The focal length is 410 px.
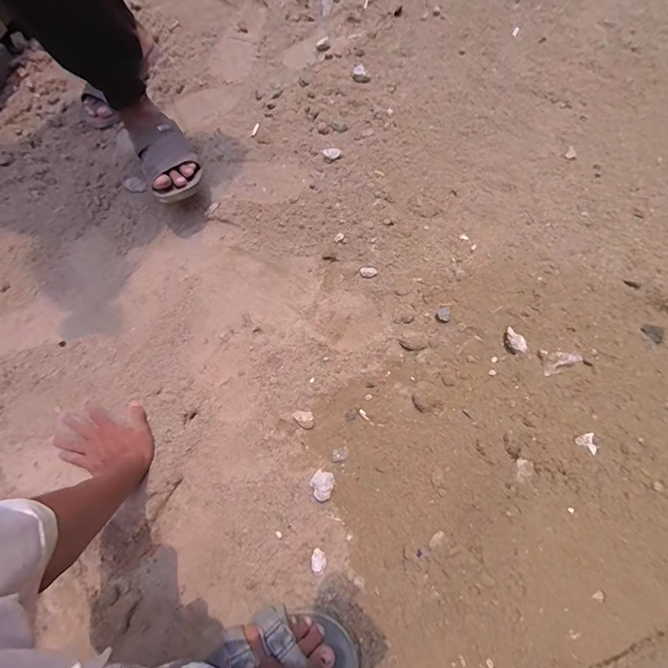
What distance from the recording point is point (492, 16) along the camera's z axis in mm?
904

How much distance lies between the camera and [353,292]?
0.71m

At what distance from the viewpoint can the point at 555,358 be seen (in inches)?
24.16

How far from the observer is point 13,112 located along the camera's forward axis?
85.9 centimetres

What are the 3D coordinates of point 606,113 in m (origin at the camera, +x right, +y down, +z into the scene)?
(0.531, -0.429, 0.800)

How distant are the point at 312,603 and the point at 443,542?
0.19 metres

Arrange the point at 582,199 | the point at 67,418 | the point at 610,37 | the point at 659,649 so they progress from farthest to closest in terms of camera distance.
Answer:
the point at 610,37 > the point at 582,199 > the point at 67,418 > the point at 659,649

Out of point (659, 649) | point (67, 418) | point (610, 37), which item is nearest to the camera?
point (659, 649)

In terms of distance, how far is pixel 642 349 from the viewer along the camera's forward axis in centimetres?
62.9

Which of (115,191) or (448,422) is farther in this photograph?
(115,191)

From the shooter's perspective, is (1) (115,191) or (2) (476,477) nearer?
(2) (476,477)

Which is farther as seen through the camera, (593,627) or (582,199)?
(582,199)

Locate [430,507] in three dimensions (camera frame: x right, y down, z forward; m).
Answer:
(0.129, 0.232, 0.547)

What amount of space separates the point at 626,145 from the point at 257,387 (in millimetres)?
809

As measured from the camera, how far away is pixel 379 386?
0.65 metres

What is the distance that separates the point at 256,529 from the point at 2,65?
1.06 m

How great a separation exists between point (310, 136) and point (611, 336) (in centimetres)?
65.1

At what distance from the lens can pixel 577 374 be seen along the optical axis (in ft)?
2.00

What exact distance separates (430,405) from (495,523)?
0.574ft

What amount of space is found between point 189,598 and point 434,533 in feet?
1.13

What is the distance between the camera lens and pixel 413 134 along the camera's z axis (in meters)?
0.81

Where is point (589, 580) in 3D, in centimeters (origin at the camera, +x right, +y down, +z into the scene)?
(32.8, 31.7, 52.8)

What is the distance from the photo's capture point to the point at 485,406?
594 millimetres
